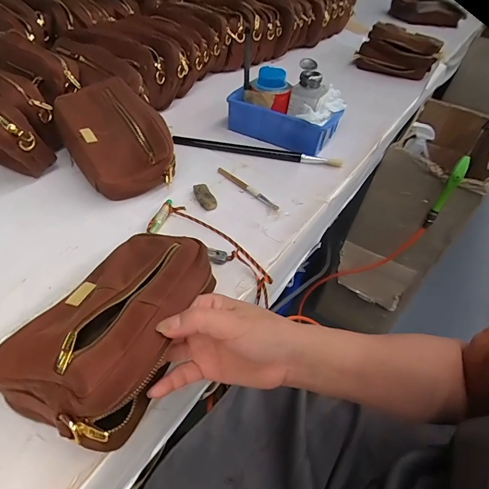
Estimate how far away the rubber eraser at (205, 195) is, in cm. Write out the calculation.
Edges: (195, 184), (213, 210)
Actual span parallel to the image plane ≈ 4.5 cm
Span in pixels = √((213 - 195)² + (210 - 184)²) = 32 px
Focal length ≈ 360 px
Depth = focal length × actual span / span in pixels = 360 × 4.5 / 32 = 50.6 cm
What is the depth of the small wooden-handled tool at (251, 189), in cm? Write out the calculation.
Edges: (217, 168), (278, 209)
Actual span parallel to the image plane ≈ 11.2 cm
Span in pixels = √((278 - 217)² + (209 - 168)²) = 73 px
Depth = focal length × actual span / span in pixels = 360 × 11.2 / 73 = 55.2 cm
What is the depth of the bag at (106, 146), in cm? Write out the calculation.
Edges: (95, 83), (140, 195)
Actual span parallel to the image plane ≈ 17.9 cm
Span in pixels = √((140 - 95)² + (195 - 83)²) = 121 px
Depth = focal length × actual span / span in pixels = 360 × 17.9 / 121 = 53.3 cm
